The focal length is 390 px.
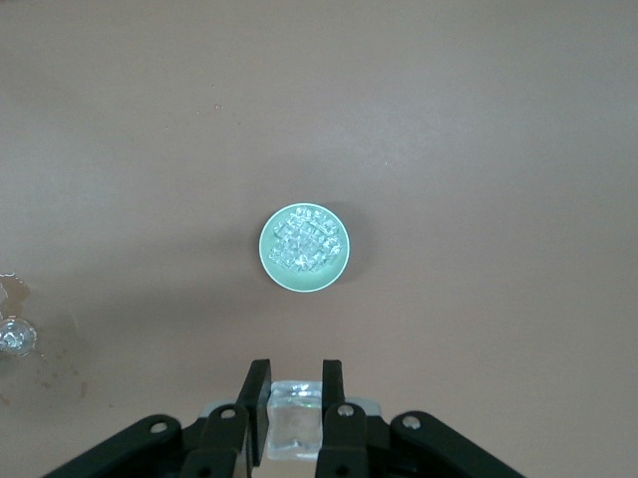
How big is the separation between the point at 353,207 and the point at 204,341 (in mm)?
336

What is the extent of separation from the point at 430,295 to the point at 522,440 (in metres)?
0.318

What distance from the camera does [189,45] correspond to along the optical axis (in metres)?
0.581

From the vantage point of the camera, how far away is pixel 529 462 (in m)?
0.679

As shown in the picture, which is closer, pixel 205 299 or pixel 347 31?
pixel 347 31

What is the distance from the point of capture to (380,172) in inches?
23.86

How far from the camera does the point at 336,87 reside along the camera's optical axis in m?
0.587

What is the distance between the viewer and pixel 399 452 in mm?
104

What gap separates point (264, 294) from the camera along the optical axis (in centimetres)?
63.9

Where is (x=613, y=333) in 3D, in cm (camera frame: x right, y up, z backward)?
(48.9, -15.5, -63.8)

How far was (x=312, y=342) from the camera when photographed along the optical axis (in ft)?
2.133

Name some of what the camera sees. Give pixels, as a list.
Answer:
- clear ice cube (297, 422)

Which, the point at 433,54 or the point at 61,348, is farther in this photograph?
the point at 61,348

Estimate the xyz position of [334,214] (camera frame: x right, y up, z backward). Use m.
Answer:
(0.021, 0.042, -0.617)

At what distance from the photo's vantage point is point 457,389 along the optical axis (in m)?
0.659

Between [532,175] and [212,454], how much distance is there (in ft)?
2.105

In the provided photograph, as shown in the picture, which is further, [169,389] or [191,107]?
[169,389]

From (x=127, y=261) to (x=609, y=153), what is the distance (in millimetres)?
789
